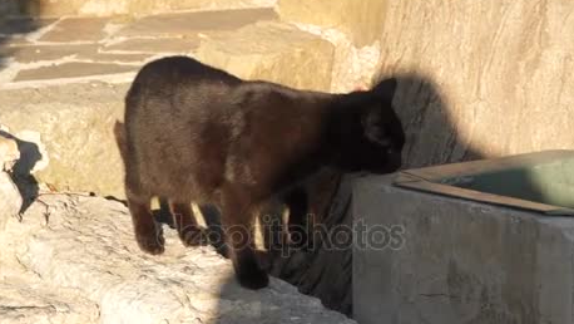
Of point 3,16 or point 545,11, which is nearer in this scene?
point 545,11

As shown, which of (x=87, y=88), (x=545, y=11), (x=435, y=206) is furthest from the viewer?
(x=87, y=88)

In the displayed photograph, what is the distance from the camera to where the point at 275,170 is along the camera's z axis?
3.82 meters

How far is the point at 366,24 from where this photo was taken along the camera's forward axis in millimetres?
5331

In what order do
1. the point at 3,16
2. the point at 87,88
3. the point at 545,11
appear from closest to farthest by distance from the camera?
the point at 545,11, the point at 87,88, the point at 3,16

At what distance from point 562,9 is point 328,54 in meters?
1.61

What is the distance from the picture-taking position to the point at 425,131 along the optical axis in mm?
4339

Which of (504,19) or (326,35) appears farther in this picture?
(326,35)

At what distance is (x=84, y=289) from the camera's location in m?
3.84

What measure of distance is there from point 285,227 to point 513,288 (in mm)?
1658

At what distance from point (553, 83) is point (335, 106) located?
785 mm

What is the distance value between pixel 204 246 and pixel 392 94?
925mm

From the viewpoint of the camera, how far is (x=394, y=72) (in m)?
4.57

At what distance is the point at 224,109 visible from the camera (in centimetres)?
395

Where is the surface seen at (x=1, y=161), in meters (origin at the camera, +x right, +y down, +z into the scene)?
(-1.05, 0.00, 4.03)

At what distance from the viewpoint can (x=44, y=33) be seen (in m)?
6.02

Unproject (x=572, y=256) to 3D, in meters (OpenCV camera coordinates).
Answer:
(0.75, 0.25, 2.91)

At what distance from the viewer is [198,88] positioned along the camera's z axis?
4056mm

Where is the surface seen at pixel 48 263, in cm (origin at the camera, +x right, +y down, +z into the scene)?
(-87, 37, 401)

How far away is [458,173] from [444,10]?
3.13 feet

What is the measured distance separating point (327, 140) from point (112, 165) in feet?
4.00

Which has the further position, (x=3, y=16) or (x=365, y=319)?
(x=3, y=16)

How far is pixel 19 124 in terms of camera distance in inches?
176
